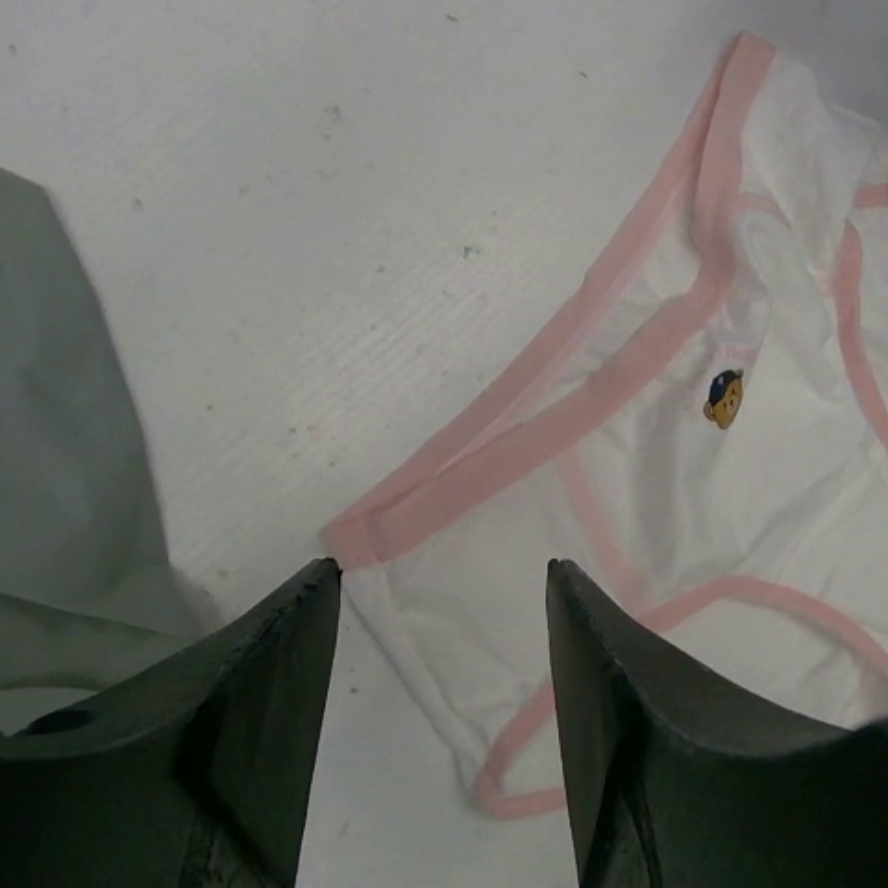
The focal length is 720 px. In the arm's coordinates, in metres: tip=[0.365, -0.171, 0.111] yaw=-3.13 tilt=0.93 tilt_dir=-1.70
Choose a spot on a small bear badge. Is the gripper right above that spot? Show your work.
Small bear badge: pixel (726, 393)
Spot straight below the gripper: (404, 542)
Error right in the image ≈ 0.124 m
Error up in the image ≈ 0.056 m
Image right, in the arm's axes = (cos(yaw), sin(yaw)) = (cos(-3.13), sin(-3.13)) = (-1.000, -0.012)
Image up, in the arm's axes = (-sin(yaw), cos(yaw)) = (0.012, -1.000)
Move = error right × image right + error up × image up = 0.124 × (-1.000, -0.012) + 0.056 × (0.012, -1.000) = (-0.123, -0.057) m
New position = tip + move = (0.365, -0.171) + (-0.123, -0.057) = (0.242, -0.228) m
Distance to move = √((-0.123)² + (-0.057)²) = 0.136 m
Lined up (within 0.02 m)? 0.136 ≥ 0.02, so no
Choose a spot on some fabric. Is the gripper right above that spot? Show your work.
Fabric: pixel (763, 424)
Spot straight below the gripper: (404, 542)
Error right in the image ≈ 0.139 m
Error up in the image ≈ 0.043 m
Image right, in the arm's axes = (cos(yaw), sin(yaw)) = (cos(-3.13), sin(-3.13)) = (-1.000, -0.012)
Image up, in the arm's axes = (-sin(yaw), cos(yaw)) = (0.012, -1.000)
Move = error right × image right + error up × image up = 0.139 × (-1.000, -0.012) + 0.043 × (0.012, -1.000) = (-0.138, -0.045) m
New position = tip + move = (0.365, -0.171) + (-0.138, -0.045) = (0.227, -0.216) m
Distance to move = √((-0.138)² + (-0.045)²) = 0.145 m
Lined up (within 0.02 m)? 0.145 ≥ 0.02, so no
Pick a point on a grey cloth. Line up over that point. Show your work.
Grey cloth: pixel (26, 572)
Spot straight below the gripper: (404, 542)
Error right in the image ≈ -0.107 m
Error up in the image ≈ -0.006 m
Image right, in the arm's axes = (cos(yaw), sin(yaw)) = (cos(-3.13), sin(-3.13)) = (-1.000, -0.012)
Image up, in the arm's axes = (-sin(yaw), cos(yaw)) = (0.012, -1.000)
Move = error right × image right + error up × image up = -0.107 × (-1.000, -0.012) + (-0.006) × (0.012, -1.000) = (0.107, 0.007) m
New position = tip + move = (0.365, -0.171) + (0.107, 0.007) = (0.472, -0.164) m
Distance to move = √(0.107² + 0.007²) = 0.107 m
Lined up before the move (within 0.02 m)? 0.107 ≥ 0.02, so no
